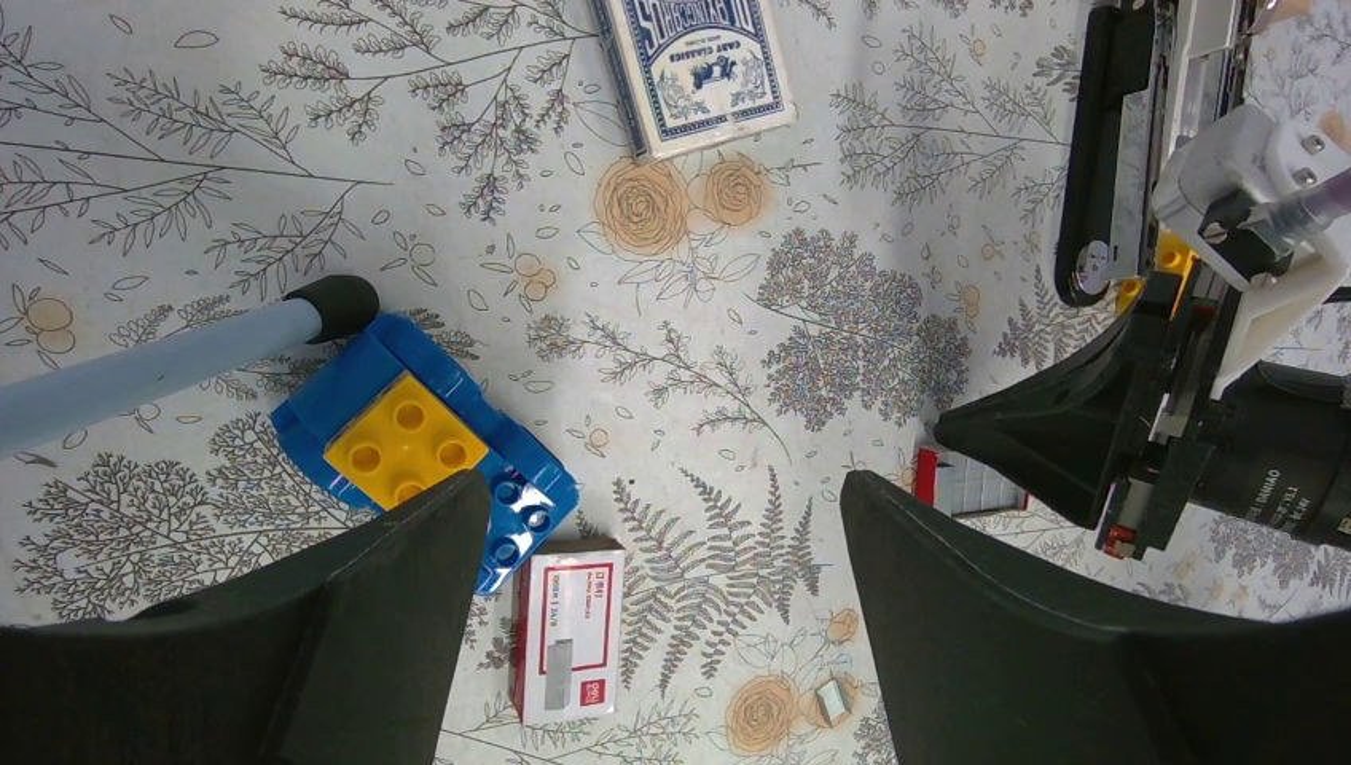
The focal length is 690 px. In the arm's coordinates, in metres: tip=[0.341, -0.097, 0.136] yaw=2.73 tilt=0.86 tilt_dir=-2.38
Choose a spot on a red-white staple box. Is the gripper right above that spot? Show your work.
Red-white staple box: at (569, 577)
Where the gripper would land: (537, 407)
Offset right in the picture ≈ 0.007 m
Offset up in the picture ≈ -0.064 m
Picture right, in the arm's axes = (cos(yaw), sin(yaw)) = (cos(2.73), sin(2.73)) = (-0.916, 0.400)
Picture up, in the arm's axes = (-sin(yaw), cos(yaw)) = (-0.400, -0.916)
Move = offset right × picture right + offset up × picture up = 0.007 × (-0.916, 0.400) + (-0.064) × (-0.400, -0.916) = (0.019, 0.061) m
Target = tip + move = (0.341, -0.097) + (0.019, 0.061) = (0.360, -0.036) m
Length of the move = √(0.019² + 0.061²) = 0.064 m
Lined up (within 0.02 m)? 0.064 ≥ 0.02, so no
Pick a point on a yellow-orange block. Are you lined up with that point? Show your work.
Yellow-orange block: at (405, 445)
Where the gripper would land: (537, 407)
Offset right in the picture ≈ -0.051 m
Offset up in the picture ≈ -0.001 m
Picture right, in the arm's axes = (cos(yaw), sin(yaw)) = (cos(2.73), sin(2.73)) = (-0.916, 0.400)
Picture up, in the arm's axes = (-sin(yaw), cos(yaw)) = (-0.400, -0.916)
Move = offset right × picture right + offset up × picture up = -0.051 × (-0.916, 0.400) + (-0.001) × (-0.400, -0.916) = (0.047, -0.019) m
Target = tip + move = (0.341, -0.097) + (0.047, -0.019) = (0.388, -0.116) m
Length of the move = √(0.047² + (-0.019)²) = 0.051 m
Lined up (within 0.02 m)? 0.051 ≥ 0.02, so no
